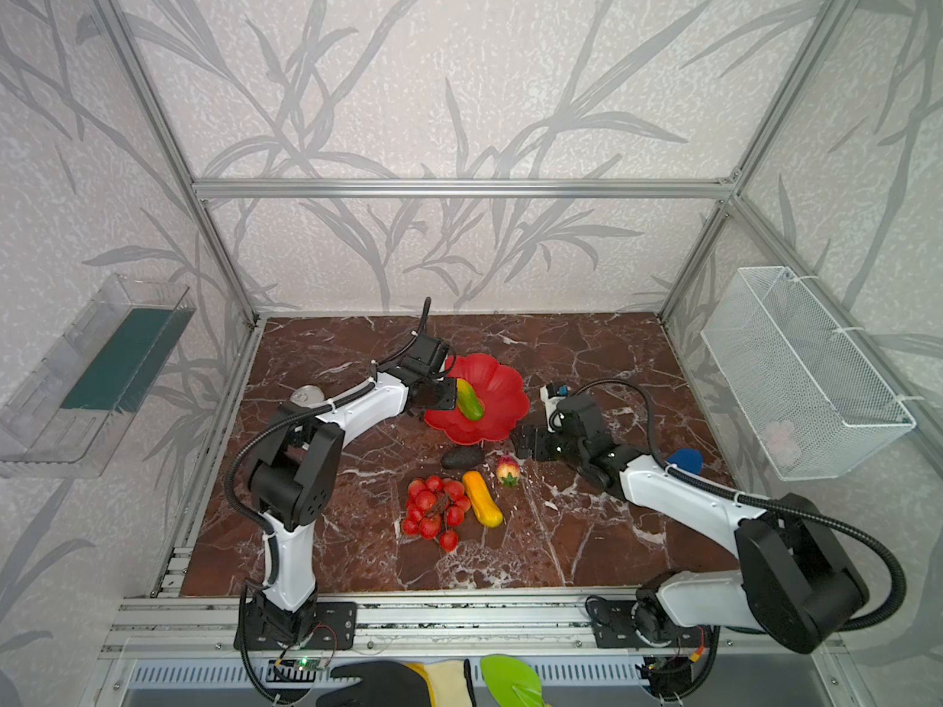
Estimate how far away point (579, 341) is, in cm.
118.7
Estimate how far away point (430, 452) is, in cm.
97.2
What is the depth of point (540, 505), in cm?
89.7
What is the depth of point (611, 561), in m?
0.833
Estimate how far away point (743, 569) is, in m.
0.458
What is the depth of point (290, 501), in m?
0.507
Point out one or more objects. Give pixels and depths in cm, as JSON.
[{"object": "yellow fake squash", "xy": [489, 511], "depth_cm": 84.5}, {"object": "red fake cherry tomato bunch", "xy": [436, 505], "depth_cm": 80.7}]
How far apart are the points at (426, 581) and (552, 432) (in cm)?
36.2
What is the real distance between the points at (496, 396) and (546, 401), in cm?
24.3
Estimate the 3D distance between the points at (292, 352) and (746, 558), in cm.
102.2
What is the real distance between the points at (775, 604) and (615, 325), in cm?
86.6
